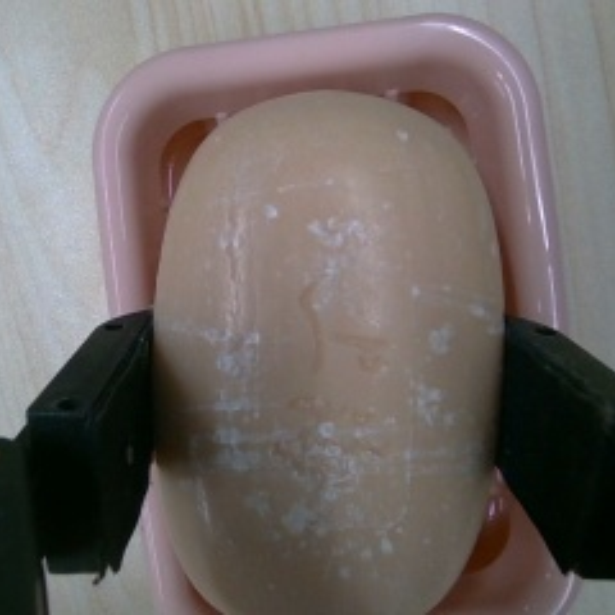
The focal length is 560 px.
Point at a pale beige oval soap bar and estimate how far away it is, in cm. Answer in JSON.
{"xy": [329, 311], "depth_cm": 7.2}
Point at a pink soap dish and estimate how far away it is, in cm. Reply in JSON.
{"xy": [434, 62], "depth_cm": 10.3}
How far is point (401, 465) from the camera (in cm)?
7.2
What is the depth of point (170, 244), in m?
0.080
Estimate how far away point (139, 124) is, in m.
0.105
